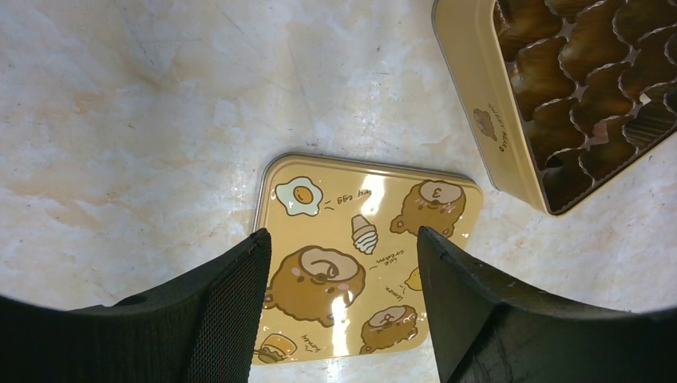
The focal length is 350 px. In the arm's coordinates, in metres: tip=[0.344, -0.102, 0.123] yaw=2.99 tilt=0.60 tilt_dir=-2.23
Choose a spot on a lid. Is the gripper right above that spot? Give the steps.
Lid: at (346, 209)
Where the gripper would land: (299, 174)
Gap right in the picture ≈ 0.034 m
Gap up in the picture ≈ -0.031 m
Picture right, in the arm's axes = (cos(yaw), sin(yaw)) = (cos(2.99), sin(2.99)) = (-0.989, 0.151)
Picture up, in the arm's axes = (-sin(yaw), cos(yaw)) = (-0.151, -0.989)
Move = gap right × picture right + gap up × picture up = 0.034 × (-0.989, 0.151) + (-0.031) × (-0.151, -0.989) = (-0.029, 0.036) m
Target = tip + move = (0.344, -0.102) + (-0.029, 0.036) = (0.315, -0.066) m
Length of the move = √((-0.029)² + 0.036²) = 0.046 m
Lined up (within 0.02 m)? 0.046 ≥ 0.02, so no
